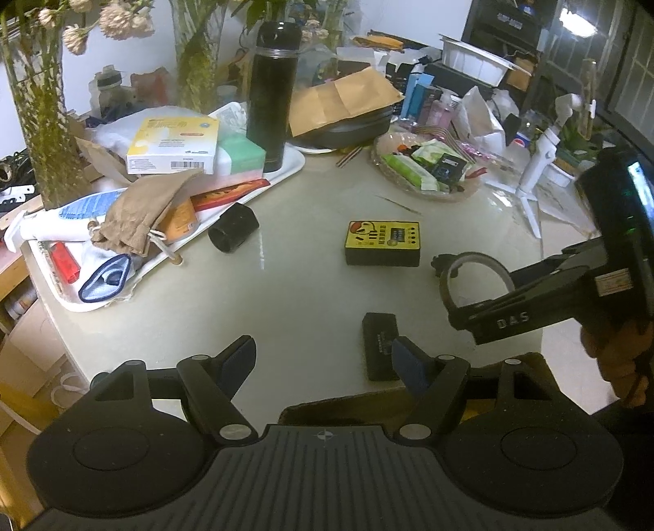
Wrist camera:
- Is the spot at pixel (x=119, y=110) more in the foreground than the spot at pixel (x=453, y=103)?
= Yes.
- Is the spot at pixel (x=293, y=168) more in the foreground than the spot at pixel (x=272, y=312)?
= No.
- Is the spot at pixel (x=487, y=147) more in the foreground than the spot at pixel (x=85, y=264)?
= No.
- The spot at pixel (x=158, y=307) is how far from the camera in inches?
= 11.0
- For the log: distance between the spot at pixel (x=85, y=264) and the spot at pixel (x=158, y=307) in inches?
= 3.6
